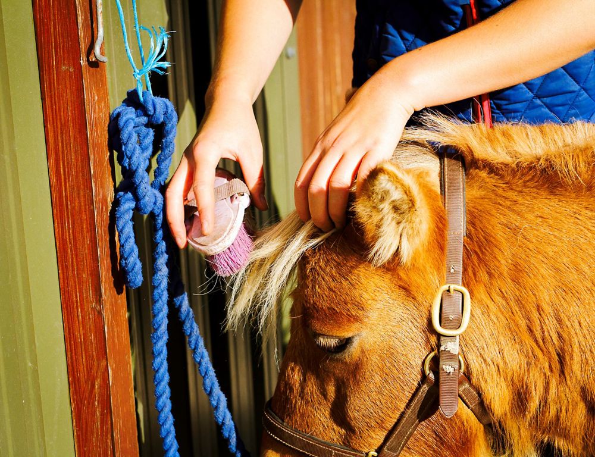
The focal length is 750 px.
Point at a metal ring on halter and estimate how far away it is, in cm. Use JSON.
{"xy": [433, 355], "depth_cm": 66.9}
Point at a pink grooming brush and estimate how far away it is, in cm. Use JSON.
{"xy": [226, 227], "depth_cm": 69.7}
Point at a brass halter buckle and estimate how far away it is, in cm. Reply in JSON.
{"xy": [438, 310], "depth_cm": 65.6}
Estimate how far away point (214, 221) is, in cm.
69.3
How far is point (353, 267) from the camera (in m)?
0.679
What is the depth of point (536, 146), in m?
0.698
